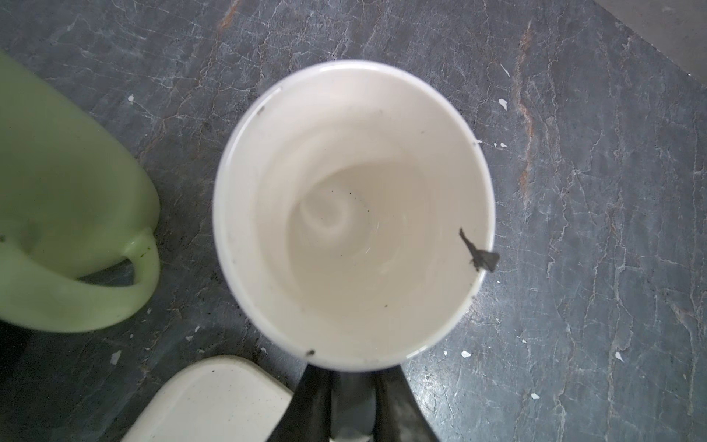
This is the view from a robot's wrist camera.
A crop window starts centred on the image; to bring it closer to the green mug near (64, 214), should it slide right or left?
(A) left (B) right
A
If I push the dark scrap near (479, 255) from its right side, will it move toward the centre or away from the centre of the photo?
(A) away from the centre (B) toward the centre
B
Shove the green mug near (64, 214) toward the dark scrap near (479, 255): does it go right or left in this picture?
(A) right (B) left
A
